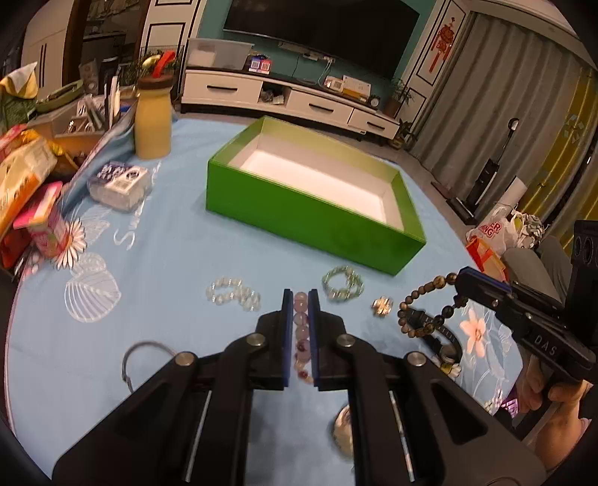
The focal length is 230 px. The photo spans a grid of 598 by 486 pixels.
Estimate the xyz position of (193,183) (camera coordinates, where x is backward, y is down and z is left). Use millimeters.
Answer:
(-301, -77, 153)

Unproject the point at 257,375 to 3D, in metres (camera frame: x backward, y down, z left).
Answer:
(-0.065, 0.045, 0.014)

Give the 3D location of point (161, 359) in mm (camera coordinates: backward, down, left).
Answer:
(-146, 102, 114)

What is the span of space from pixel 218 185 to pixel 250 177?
44 mm

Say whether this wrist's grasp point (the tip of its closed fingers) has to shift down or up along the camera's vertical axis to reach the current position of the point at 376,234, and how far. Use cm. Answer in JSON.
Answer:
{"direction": "up", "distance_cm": 3.8}

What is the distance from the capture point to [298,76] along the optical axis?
1717mm

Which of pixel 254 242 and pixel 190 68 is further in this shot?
pixel 190 68

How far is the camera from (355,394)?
0.05m

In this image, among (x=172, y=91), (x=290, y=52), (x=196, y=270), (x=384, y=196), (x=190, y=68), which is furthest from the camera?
(x=290, y=52)

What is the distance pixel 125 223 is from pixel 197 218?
9.5 cm

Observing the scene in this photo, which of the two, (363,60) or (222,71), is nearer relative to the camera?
(222,71)

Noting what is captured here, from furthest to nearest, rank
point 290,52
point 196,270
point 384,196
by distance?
point 290,52, point 384,196, point 196,270

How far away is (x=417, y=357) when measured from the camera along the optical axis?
61 millimetres

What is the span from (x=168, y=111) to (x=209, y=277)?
28.0cm

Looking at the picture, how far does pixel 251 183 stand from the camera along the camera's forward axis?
0.24 meters

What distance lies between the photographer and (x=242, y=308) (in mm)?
207

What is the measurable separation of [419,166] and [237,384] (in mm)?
2781

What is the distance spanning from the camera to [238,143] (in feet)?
0.98

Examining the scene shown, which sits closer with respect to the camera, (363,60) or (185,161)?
(185,161)

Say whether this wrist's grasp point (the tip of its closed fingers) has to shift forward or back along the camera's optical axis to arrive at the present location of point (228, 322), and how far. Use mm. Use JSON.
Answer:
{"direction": "forward", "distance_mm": 62}

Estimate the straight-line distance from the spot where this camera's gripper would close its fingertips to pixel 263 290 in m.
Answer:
0.10

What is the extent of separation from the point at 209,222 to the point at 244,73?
161.9 centimetres

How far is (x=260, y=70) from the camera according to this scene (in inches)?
55.14

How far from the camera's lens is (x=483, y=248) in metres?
0.72

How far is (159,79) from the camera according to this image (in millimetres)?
230

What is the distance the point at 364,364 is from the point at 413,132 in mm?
3018

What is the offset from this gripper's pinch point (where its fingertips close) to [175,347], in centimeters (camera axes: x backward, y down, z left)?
(-2.8, 5.9, 10.4)
